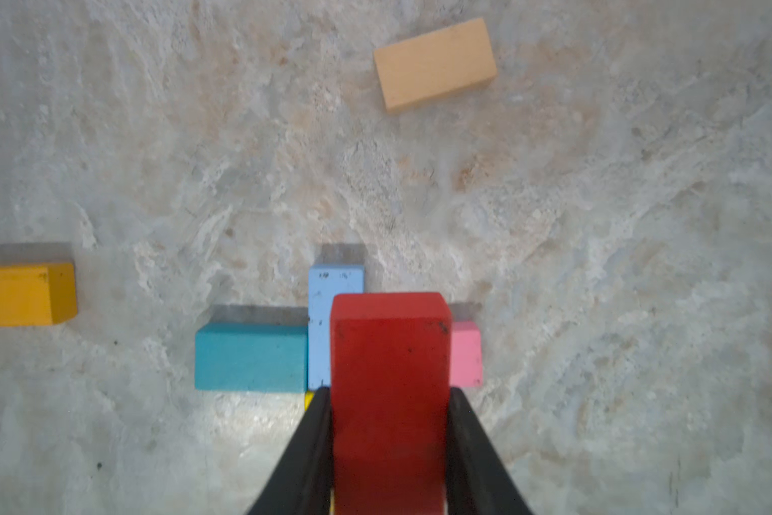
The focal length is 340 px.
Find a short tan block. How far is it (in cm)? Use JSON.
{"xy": [435, 64], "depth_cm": 17.5}
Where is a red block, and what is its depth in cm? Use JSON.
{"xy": [389, 382], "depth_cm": 8.1}
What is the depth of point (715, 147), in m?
0.193
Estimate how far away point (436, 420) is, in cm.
8.4
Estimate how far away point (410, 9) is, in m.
0.188
